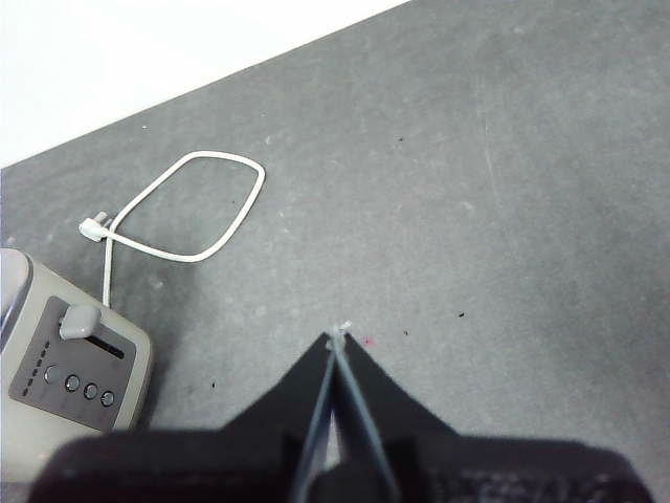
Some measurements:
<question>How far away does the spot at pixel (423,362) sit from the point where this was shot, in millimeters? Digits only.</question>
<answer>406</answer>
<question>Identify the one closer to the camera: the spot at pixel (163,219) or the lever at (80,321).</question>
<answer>lever at (80,321)</answer>
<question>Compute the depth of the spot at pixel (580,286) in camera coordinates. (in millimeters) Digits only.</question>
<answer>398</answer>
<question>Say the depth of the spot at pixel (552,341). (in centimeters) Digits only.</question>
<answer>38.2</answer>
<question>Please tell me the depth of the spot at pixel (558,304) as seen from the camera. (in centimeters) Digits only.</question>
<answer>39.6</answer>
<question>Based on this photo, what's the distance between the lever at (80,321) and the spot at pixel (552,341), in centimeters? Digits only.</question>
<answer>37.4</answer>
